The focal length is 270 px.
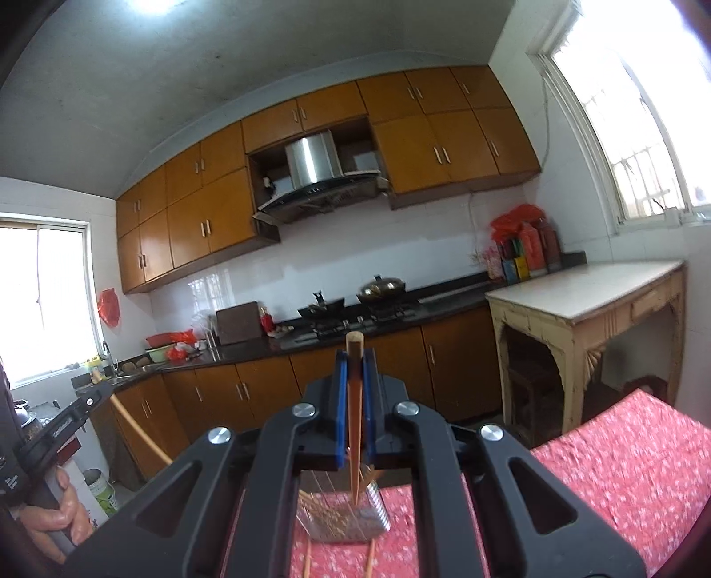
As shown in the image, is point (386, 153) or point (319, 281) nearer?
point (386, 153)

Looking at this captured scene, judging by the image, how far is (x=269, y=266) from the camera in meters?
2.028

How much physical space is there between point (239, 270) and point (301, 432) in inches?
86.65

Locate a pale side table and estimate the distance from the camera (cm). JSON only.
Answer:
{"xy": [586, 307], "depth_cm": 56.3}

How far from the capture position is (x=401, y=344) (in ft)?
4.559

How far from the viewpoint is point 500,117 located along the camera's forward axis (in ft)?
4.671

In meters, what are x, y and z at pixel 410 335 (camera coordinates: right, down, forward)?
(0.291, 0.234, 1.381)

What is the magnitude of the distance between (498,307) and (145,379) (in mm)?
2229

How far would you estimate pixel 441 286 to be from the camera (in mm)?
1866

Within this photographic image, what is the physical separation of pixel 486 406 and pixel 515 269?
91.8 cm

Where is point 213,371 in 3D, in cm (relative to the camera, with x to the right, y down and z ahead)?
(-90.2, 52.1, 152.2)

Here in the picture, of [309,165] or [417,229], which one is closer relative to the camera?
[309,165]

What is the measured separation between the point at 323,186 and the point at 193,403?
5.539 feet

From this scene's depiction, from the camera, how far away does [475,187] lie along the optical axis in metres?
1.666

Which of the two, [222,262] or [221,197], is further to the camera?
[222,262]

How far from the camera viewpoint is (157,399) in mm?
1469

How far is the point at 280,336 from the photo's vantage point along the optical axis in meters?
1.805

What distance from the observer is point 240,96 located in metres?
1.633
